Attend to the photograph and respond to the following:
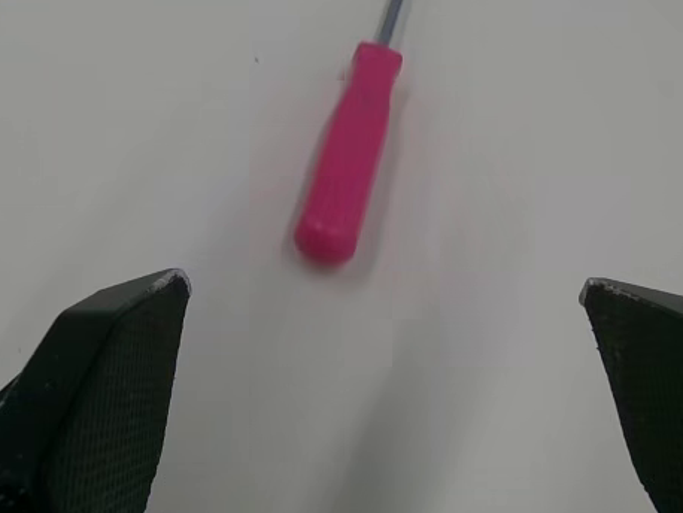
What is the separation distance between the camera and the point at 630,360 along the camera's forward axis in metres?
0.087

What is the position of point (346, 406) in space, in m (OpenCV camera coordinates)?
(0.001, 0.044, 0.170)

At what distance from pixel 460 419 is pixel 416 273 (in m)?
0.048

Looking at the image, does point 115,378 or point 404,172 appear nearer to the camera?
point 115,378

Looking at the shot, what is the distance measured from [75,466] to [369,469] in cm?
11.6

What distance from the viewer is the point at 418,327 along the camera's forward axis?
18.3cm

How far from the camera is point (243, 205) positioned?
19.4 centimetres

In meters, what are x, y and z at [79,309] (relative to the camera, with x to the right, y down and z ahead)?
(-0.034, 0.007, 0.075)

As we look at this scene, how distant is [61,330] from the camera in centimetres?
7.1

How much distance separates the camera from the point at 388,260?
7.56 inches

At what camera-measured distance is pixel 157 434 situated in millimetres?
85

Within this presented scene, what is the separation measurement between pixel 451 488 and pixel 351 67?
0.142 m

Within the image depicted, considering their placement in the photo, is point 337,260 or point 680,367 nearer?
point 680,367

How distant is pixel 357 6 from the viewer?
0.769 feet

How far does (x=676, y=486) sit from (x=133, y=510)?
7.1cm

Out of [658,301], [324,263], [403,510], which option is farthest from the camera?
[324,263]

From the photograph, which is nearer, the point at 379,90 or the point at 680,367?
the point at 680,367

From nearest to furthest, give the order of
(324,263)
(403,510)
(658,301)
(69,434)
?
1. (69,434)
2. (658,301)
3. (403,510)
4. (324,263)

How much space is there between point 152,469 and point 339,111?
0.459 ft

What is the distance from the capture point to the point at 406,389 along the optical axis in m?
0.175

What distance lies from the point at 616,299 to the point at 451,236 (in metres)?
0.108

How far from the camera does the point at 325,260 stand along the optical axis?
179 millimetres

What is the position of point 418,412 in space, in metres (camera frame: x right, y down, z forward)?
(0.023, 0.046, 0.172)
